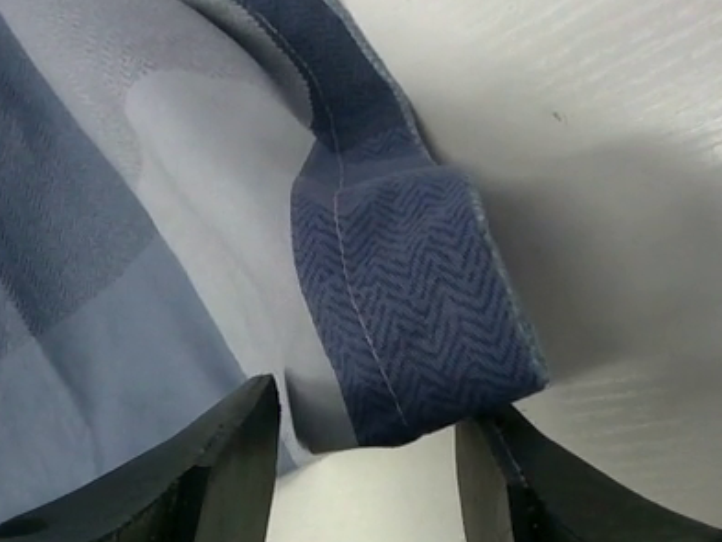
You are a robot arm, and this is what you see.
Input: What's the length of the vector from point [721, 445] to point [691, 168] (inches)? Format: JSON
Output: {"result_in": 2.3}
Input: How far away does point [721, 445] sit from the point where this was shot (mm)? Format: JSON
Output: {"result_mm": 146}
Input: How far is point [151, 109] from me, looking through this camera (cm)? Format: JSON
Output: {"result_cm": 20.8}
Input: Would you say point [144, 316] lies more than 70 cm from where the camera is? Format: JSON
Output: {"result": false}
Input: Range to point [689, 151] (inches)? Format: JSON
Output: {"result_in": 5.6}
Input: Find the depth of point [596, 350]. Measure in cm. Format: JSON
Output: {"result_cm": 16.5}
